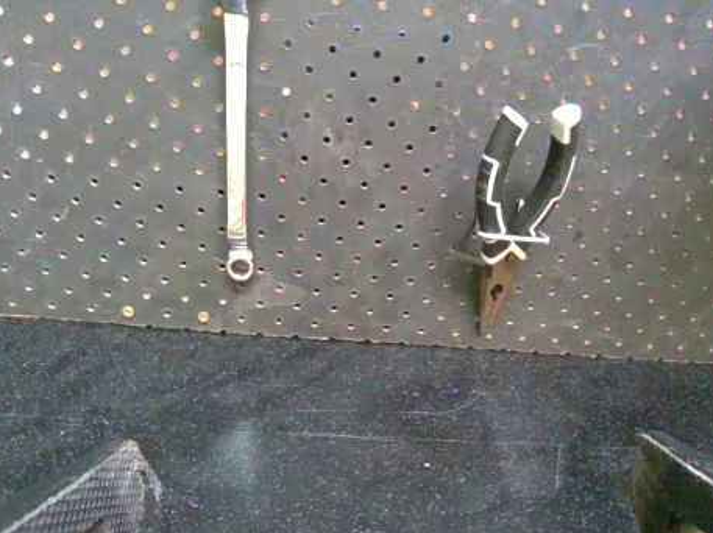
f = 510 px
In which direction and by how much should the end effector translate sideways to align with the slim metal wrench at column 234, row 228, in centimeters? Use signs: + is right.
-11
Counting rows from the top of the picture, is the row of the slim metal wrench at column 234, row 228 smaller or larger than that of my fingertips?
smaller
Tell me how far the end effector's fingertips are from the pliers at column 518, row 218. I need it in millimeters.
250
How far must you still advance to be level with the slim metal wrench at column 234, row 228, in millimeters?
232
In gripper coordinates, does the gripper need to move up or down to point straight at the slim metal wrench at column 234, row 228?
down
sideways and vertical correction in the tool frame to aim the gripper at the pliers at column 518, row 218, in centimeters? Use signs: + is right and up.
[8, -3]
